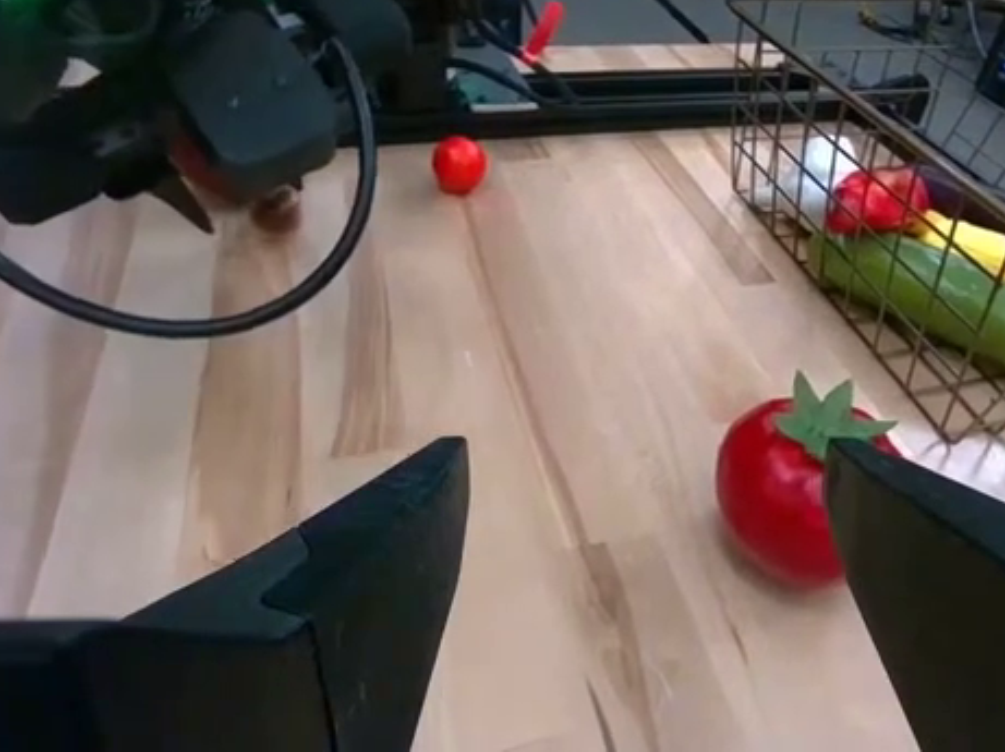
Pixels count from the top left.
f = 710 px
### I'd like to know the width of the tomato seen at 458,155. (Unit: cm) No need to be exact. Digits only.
4

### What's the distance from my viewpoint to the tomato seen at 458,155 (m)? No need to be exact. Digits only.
0.44

